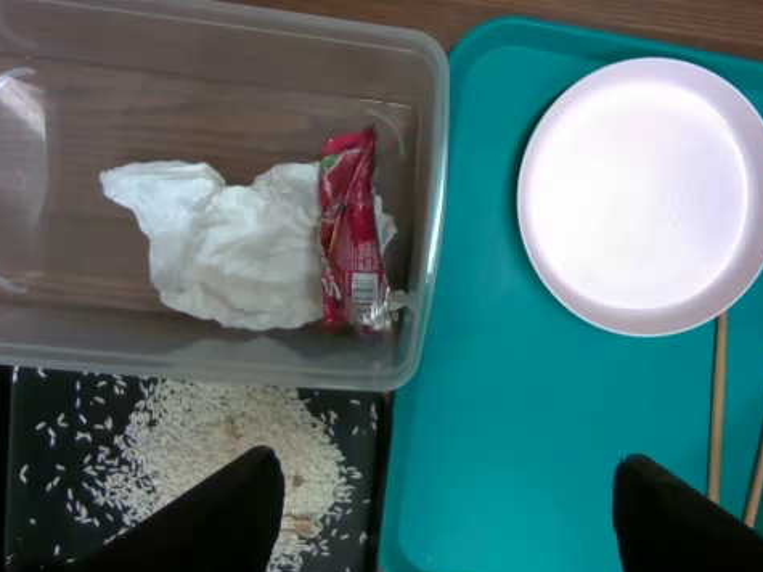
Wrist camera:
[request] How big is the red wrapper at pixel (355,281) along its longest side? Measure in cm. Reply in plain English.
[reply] Roughly 12.7cm.
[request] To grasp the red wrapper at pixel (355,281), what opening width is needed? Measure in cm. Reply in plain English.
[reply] I'd say 3.5cm.
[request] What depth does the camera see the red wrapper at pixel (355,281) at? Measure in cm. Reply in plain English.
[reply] It's roughly 32.3cm from the lens.
